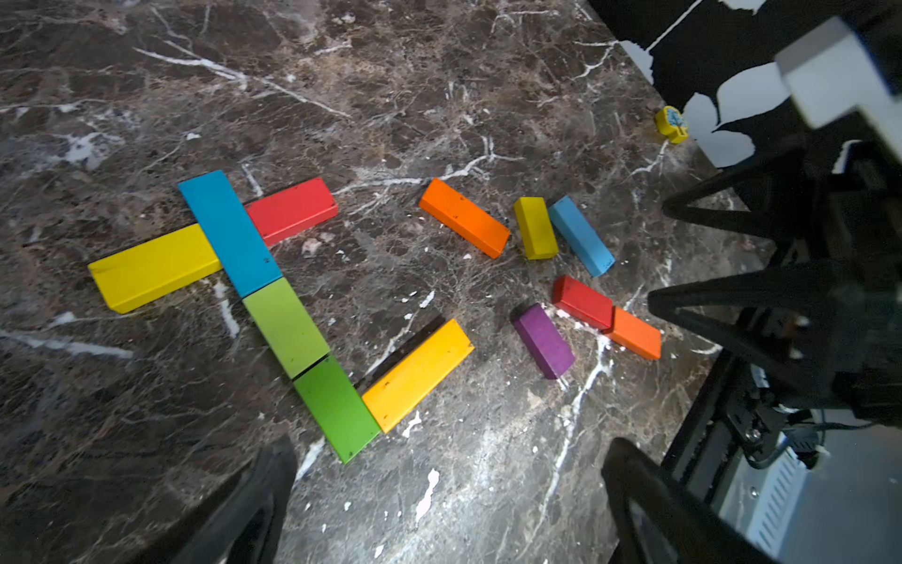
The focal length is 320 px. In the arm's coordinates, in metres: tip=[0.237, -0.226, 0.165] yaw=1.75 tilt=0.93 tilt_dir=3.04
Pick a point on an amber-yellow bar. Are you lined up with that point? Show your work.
Amber-yellow bar: at (417, 374)
Going straight down, the gripper lands at: (374, 434)
Gap right in the picture ≈ 0.028 m
Gap up in the picture ≈ 0.038 m
Picture right, in the arm's axes = (cos(yaw), sin(yaw)) = (cos(1.75), sin(1.75)) = (-0.178, 0.984)
Picture up, in the arm's axes = (-sin(yaw), cos(yaw)) = (-0.984, -0.178)
Move = gap right × picture right + gap up × picture up = 0.028 × (-0.178, 0.984) + 0.038 × (-0.984, -0.178) = (-0.042, 0.021) m
Goal = tip + move = (0.237, -0.226) + (-0.042, 0.021) = (0.195, -0.205) m
Distance to move = √((-0.042)² + 0.021²) = 0.047 m
Lined up (within 0.02 m)? 0.047 ≥ 0.02, so no
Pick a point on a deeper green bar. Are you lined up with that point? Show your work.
Deeper green bar: at (336, 408)
Going straight down, the gripper lands at: (374, 434)
Gap right in the picture ≈ -0.026 m
Gap up in the picture ≈ 0.016 m
Picture right, in the arm's axes = (cos(yaw), sin(yaw)) = (cos(1.75), sin(1.75)) = (-0.178, 0.984)
Picture up, in the arm's axes = (-sin(yaw), cos(yaw)) = (-0.984, -0.178)
Move = gap right × picture right + gap up × picture up = -0.026 × (-0.178, 0.984) + 0.016 × (-0.984, -0.178) = (-0.011, -0.028) m
Goal = tip + move = (0.237, -0.226) + (-0.011, -0.028) = (0.226, -0.254) m
Distance to move = √((-0.011)² + (-0.028)²) = 0.030 m
Lined up (within 0.02 m)? 0.030 ≥ 0.02, so no
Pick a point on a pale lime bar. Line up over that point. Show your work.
Pale lime bar: at (285, 327)
Going straight down, the gripper lands at: (374, 434)
Gap right in the picture ≈ -0.065 m
Gap up in the picture ≈ 0.064 m
Picture right, in the arm's axes = (cos(yaw), sin(yaw)) = (cos(1.75), sin(1.75)) = (-0.178, 0.984)
Picture up, in the arm's axes = (-sin(yaw), cos(yaw)) = (-0.984, -0.178)
Move = gap right × picture right + gap up × picture up = -0.065 × (-0.178, 0.984) + 0.064 × (-0.984, -0.178) = (-0.051, -0.075) m
Goal = tip + move = (0.237, -0.226) + (-0.051, -0.075) = (0.186, -0.301) m
Distance to move = √((-0.051)² + (-0.075)²) = 0.091 m
Lined up before moving (within 0.02 m)? 0.091 ≥ 0.02, so no
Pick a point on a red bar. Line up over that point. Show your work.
Red bar: at (292, 209)
Going straight down, the gripper lands at: (374, 434)
Gap right in the picture ≈ -0.074 m
Gap up in the picture ≈ 0.148 m
Picture right, in the arm's axes = (cos(yaw), sin(yaw)) = (cos(1.75), sin(1.75)) = (-0.178, 0.984)
Picture up, in the arm's axes = (-sin(yaw), cos(yaw)) = (-0.984, -0.178)
Move = gap right × picture right + gap up × picture up = -0.074 × (-0.178, 0.984) + 0.148 × (-0.984, -0.178) = (-0.132, -0.099) m
Goal = tip + move = (0.237, -0.226) + (-0.132, -0.099) = (0.105, -0.325) m
Distance to move = √((-0.132)² + (-0.099)²) = 0.165 m
Lined up before moving (within 0.02 m)? 0.165 ≥ 0.02, so no
